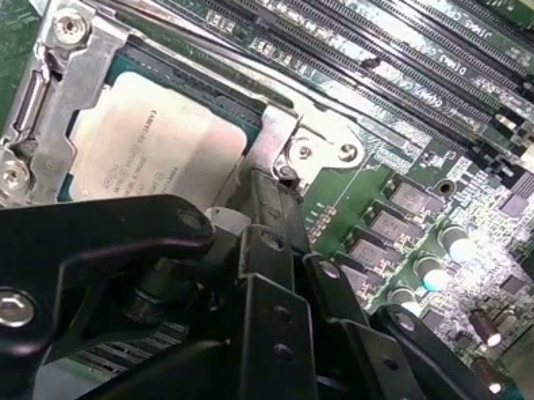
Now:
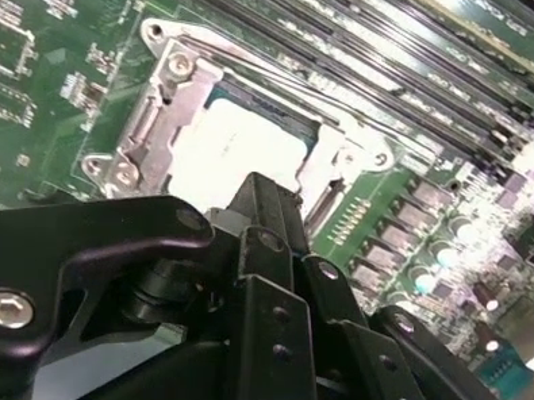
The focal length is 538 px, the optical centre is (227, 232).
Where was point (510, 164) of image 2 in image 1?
[519, 159]
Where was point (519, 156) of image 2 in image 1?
[532, 148]
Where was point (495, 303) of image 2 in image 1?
[498, 337]
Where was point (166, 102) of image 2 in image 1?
[57, 77]
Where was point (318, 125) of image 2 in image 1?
[262, 107]
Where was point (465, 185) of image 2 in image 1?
[460, 187]
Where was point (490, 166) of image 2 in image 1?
[492, 163]
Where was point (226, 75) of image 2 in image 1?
[135, 39]
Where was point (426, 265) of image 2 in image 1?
[410, 288]
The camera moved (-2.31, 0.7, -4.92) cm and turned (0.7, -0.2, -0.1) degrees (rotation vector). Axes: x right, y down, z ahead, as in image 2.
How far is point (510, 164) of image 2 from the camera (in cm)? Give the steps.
Match in image 1: (519, 159)
Lens distortion: small
Without the rotation = (519, 159) rotated by (-0.7, 0.2, 0.1) degrees = (521, 166)
Shift in x = 521 − 510 = 11 px
Pixels from centre = 521 − 227 = 294 px
Depth = (focal length × move right − pixels from centre × move ahead) / shift = (538 × (-2.31) − 294 × (-4.92)) / 11 = (-1242.78 − (-1446.48)) / 11 = 203.7 / 11 = 18.5 cm
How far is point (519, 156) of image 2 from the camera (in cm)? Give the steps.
Match in image 1: (532, 148)
Lens distortion: small
Without the rotation = (532, 148) rotated by (-0.7, 0.2, 0.1) degrees = (534, 155)
Shift in x = 534 − 519 = 15 px
Pixels from centre = 534 − 227 = 307 px
Depth = (focal length × move right − pixels from centre × move ahead) / shift = (538 × (-2.31) − 307 × (-4.92)) / 15 = (-1242.78 − (-1510.44)) / 15 = 267.66 / 15 = 17.8 cm
